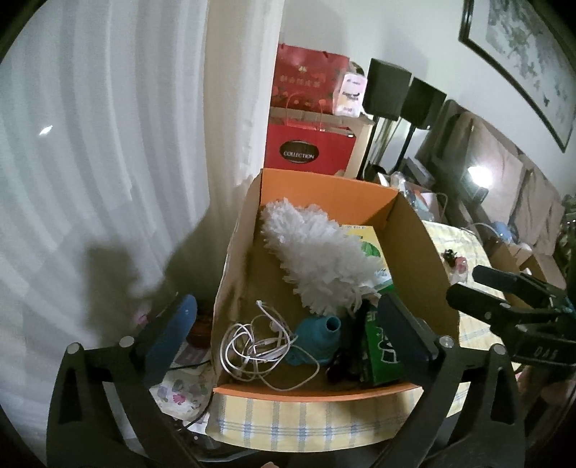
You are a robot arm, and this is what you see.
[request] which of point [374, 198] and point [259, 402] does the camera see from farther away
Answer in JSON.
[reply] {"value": "point [374, 198]"}
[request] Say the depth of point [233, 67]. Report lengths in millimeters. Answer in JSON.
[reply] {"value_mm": 224}
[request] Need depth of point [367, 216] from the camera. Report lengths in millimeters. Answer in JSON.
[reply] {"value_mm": 380}
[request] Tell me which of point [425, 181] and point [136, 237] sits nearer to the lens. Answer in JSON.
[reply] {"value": "point [136, 237]"}
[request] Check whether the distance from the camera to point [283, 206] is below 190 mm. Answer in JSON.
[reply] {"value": false}
